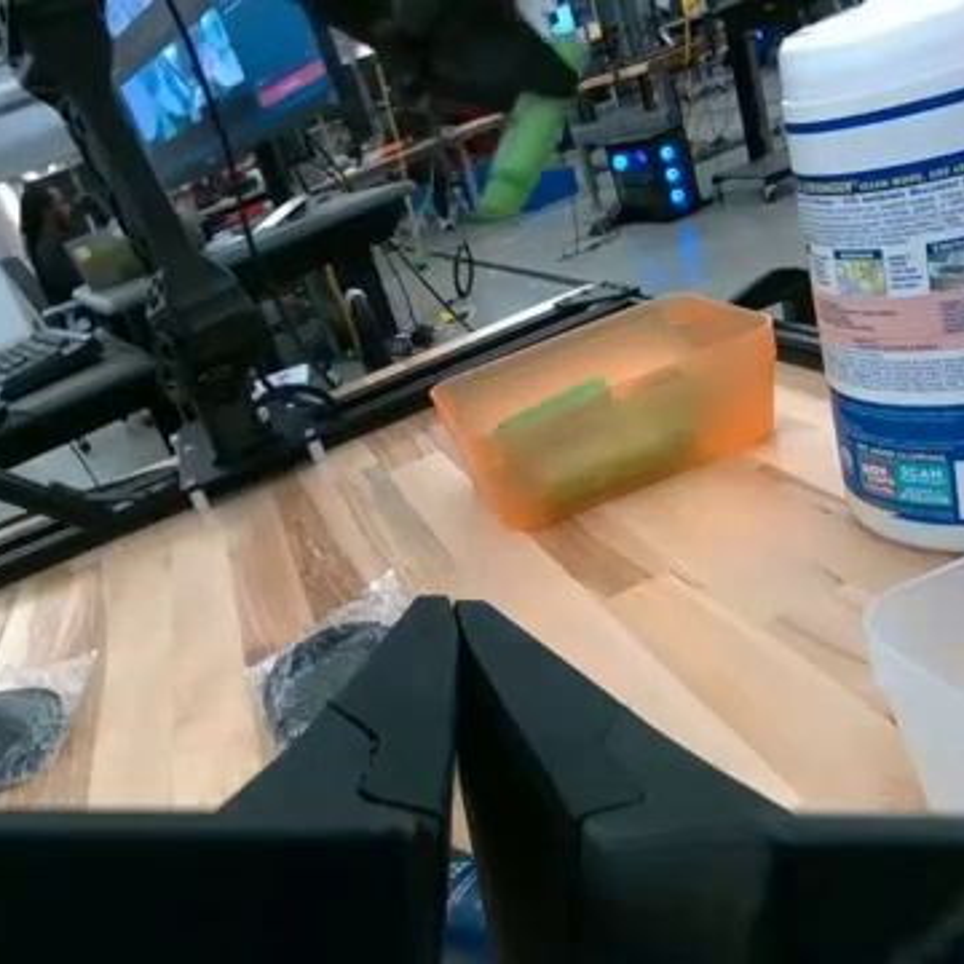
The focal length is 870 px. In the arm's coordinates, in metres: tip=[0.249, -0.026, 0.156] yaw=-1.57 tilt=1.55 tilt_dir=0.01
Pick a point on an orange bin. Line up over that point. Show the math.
Orange bin: pixel (633, 400)
Where the gripper would land: below the picture
Gap right in the picture ~ 0.100 m
Gap up in the picture ~ 0.364 m
Picture right, in the arm's axes = (cos(yaw), sin(yaw)) = (cos(-1.57), sin(-1.57)) = (0.001, -1.000)
Picture up, in the arm's axes = (-sin(yaw), cos(yaw)) = (1.000, 0.001)
Move = gap right * picture right + gap up * picture up = 0.100 * (0.001, -1.000) + 0.364 * (1.000, 0.001) = (0.364, -0.100) m
Target = tip + move = (0.249, -0.026) + (0.364, -0.100) = (0.613, -0.126) m
Distance to move = sqrt(0.364**2 + (-0.100)**2) = 0.377 m
Lined up before the move (within 0.02 m)? 0.377 >= 0.02, so no
